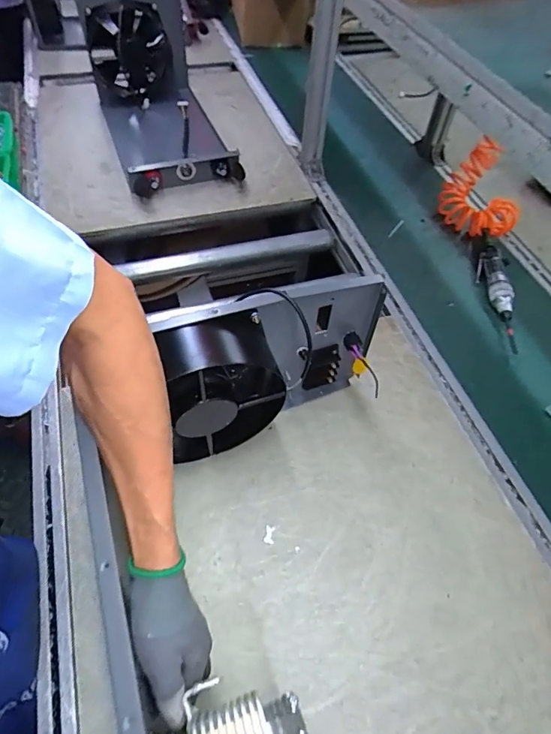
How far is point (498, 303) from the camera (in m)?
0.856
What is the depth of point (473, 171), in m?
0.921
